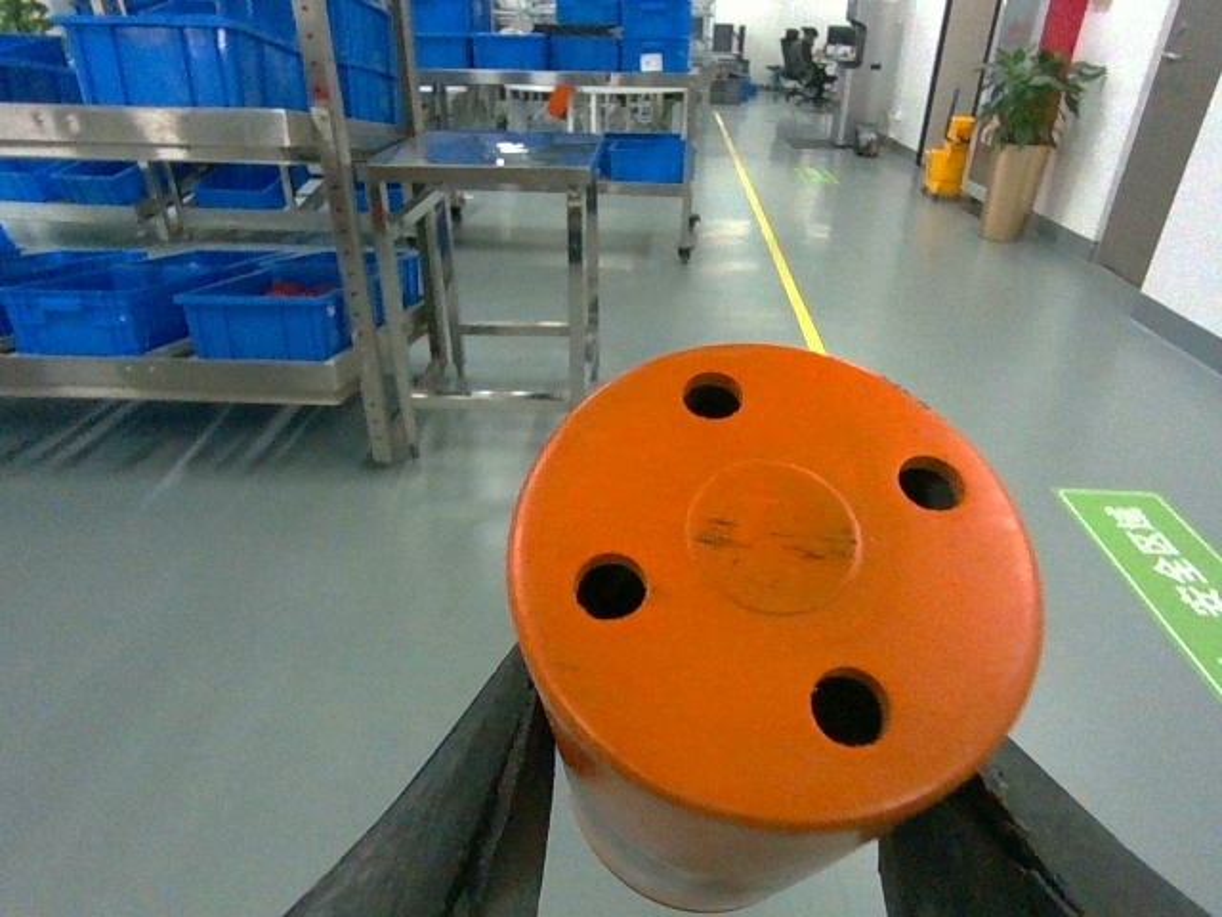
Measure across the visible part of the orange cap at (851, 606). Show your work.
Real size: about 4.6 cm
Opposite edges: (513, 530), (1040, 649)
Size in the image = sqrt((1040 - 513)^2 + (649 - 530)^2) = 540 px
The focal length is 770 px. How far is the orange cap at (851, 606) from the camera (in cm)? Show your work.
Depth = focal length * real size / size in the image = 770 * 4.6 / 540 = 6.6 cm
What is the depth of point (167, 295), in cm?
197.2
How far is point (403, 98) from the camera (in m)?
2.210
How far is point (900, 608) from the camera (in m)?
0.064
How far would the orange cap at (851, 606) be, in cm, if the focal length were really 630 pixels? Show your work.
Depth = focal length * real size / size in the image = 630 * 4.6 / 540 = 5.4 cm
